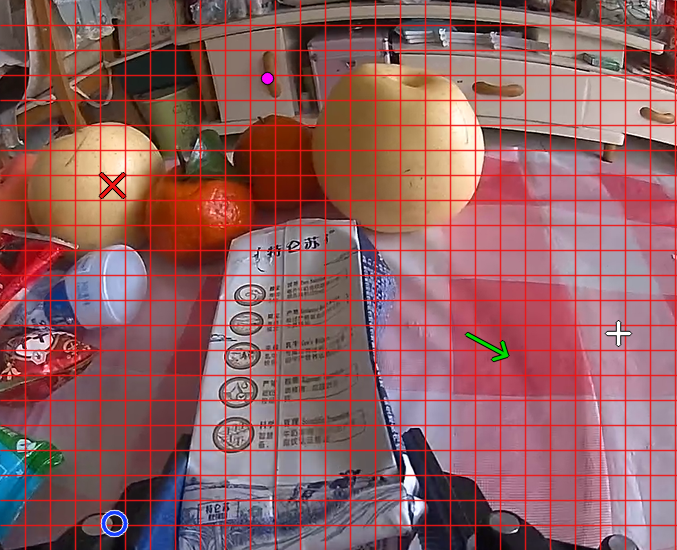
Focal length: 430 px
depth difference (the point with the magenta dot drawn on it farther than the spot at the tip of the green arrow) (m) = 0.995
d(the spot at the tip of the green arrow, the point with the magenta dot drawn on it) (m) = 1.195
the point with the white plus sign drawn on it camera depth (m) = 0.146
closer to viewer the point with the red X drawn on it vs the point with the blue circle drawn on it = point with the blue circle drawn on it
